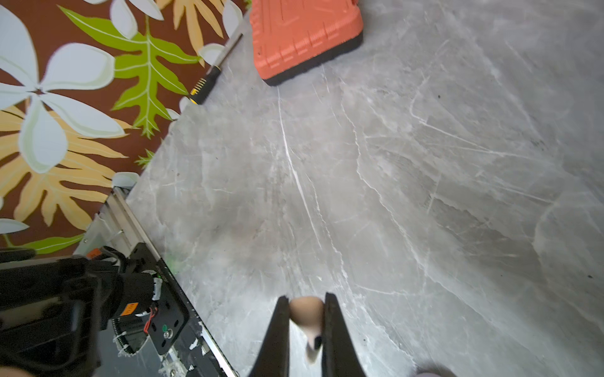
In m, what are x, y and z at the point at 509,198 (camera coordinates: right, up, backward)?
(0.225, -0.011, -0.228)

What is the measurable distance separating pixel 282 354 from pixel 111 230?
61.6cm

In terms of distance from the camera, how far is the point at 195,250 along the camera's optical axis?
38.1cm

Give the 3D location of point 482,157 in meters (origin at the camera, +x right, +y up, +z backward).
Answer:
(0.214, 0.033, -0.248)

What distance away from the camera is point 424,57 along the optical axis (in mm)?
312

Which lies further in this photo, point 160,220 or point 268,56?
point 160,220

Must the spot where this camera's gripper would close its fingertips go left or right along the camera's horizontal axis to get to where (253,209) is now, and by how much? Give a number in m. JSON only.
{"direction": "left", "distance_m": 0.080}

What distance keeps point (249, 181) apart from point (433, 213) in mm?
279

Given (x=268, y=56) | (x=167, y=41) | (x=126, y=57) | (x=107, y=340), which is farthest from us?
(x=167, y=41)

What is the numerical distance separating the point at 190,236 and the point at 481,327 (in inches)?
16.92

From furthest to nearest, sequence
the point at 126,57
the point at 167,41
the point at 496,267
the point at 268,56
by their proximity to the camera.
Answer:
the point at 167,41 → the point at 126,57 → the point at 268,56 → the point at 496,267

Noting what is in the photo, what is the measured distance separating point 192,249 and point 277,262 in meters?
0.18

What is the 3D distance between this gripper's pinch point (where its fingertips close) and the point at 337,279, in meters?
0.19

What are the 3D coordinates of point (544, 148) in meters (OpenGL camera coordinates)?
(0.263, 0.039, -0.228)

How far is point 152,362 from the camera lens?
34.7 centimetres

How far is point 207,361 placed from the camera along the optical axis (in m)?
0.31

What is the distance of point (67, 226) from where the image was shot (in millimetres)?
500

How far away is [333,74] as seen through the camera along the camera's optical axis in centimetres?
36.8

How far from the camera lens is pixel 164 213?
443 millimetres

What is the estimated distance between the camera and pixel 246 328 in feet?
1.00

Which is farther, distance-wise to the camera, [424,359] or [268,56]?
[268,56]

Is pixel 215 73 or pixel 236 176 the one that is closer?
pixel 236 176

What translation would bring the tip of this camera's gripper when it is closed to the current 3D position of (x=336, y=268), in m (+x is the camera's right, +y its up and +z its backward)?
(0.047, -0.048, -0.183)

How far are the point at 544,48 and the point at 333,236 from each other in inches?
13.13

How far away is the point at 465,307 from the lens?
0.22m

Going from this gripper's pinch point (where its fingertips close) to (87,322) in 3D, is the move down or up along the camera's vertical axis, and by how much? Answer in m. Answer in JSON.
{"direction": "down", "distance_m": 0.028}

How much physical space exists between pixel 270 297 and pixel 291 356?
2.79 inches
